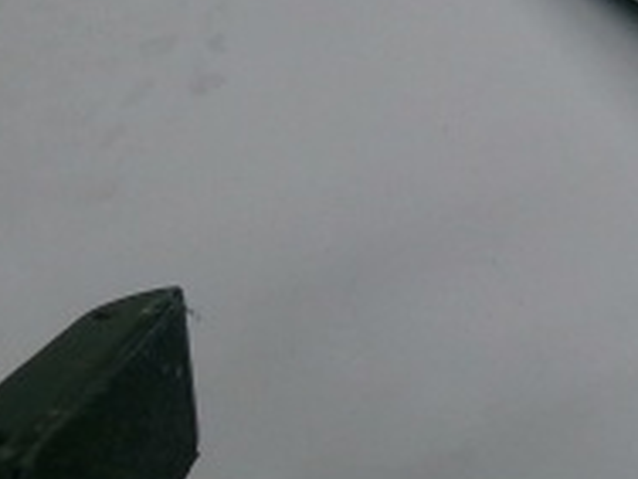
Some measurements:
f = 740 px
Between pixel (x=554, y=297) and pixel (x=117, y=317), the one that lies farther from the camera is pixel (x=554, y=297).
Out of pixel (x=208, y=28) and pixel (x=419, y=436), the one further from the camera is pixel (x=208, y=28).
The distance between the lens and pixel (x=181, y=66) is 26.4 cm.
Measured from the camera, pixel (x=286, y=15) is 27.8 cm away.
The depth of pixel (x=66, y=28) is 28.7 cm.
Measured in 3D, the distance from pixel (x=554, y=297) to pixel (x=117, y=317) is 12.6 cm.
